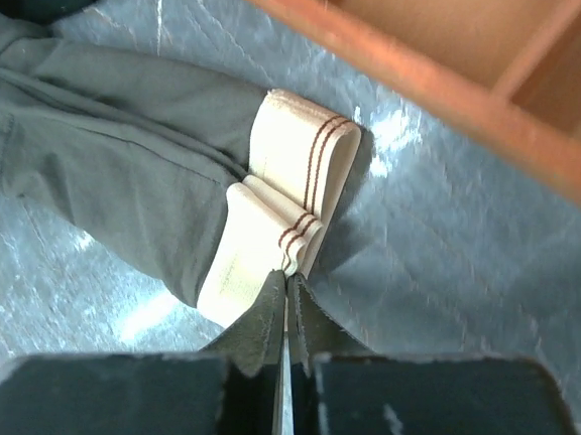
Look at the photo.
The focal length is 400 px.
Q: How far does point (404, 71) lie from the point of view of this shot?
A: 3.5 inches
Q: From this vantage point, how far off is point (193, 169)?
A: 6.4 inches
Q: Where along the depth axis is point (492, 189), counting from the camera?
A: 4.9 inches
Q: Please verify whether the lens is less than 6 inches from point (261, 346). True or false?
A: True
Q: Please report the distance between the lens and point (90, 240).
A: 8.8 inches
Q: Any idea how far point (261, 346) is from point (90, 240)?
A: 7.0 inches
